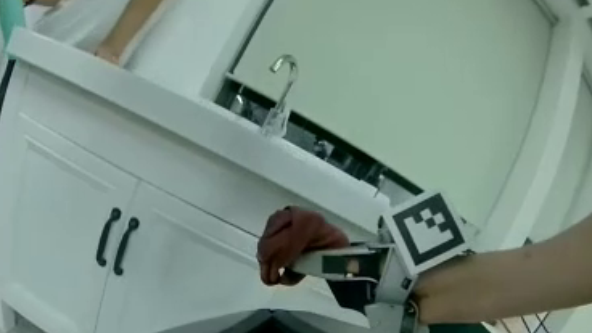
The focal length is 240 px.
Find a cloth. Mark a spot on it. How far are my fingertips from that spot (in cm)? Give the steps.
Where the fingertips would meet: at (280, 308), depth ~ 11.0 cm
Cloth: at (290, 240), depth ~ 26.0 cm
Ahead = object depth - fingertip depth = 26.0 - 11.0 = 15.0 cm
Right of the fingertips ~ 2.1 cm
Down from the fingertips ~ -0.6 cm
Straight-line distance = sqrt(ahead**2 + right**2 + down**2) = sqrt(15.0**2 + 2.1**2 + (-0.6)**2) = 15.2 cm
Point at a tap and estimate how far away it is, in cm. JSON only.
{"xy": [275, 119], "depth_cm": 70.6}
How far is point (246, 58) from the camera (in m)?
0.90
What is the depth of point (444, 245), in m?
0.19
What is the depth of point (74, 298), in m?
0.41
